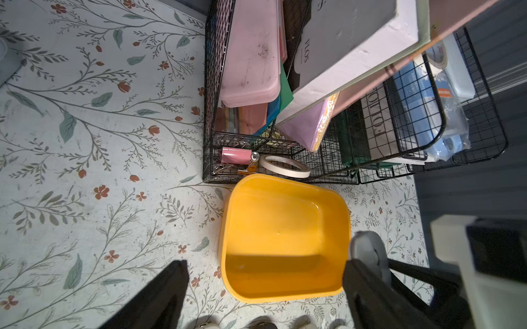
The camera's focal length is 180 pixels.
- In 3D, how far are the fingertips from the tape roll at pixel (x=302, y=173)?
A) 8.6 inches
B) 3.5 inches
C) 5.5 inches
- A
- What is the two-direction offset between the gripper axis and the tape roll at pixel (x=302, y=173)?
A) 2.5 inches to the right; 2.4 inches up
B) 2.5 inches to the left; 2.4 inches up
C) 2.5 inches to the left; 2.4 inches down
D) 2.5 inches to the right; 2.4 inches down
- D
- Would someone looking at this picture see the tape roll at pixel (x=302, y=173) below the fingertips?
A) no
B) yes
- A
